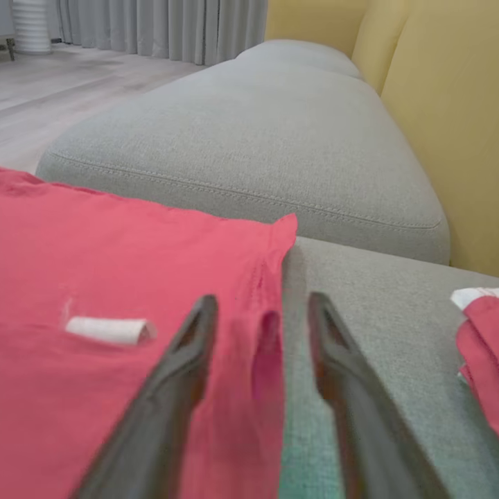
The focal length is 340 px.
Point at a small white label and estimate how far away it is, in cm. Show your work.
Location: (108, 331)
Opposite edges: (65, 329), (155, 332)
Size in the image = √((155 - 65)² + (332 - 329)²) = 90 px
Physical size ≈ 3.8 cm
Distance from the camera = focal length · physical size / size in the image = 340 · 3.8 / 90 = 14.4 cm
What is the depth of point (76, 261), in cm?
18.8
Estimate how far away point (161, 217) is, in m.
0.251
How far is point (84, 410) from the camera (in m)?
0.115
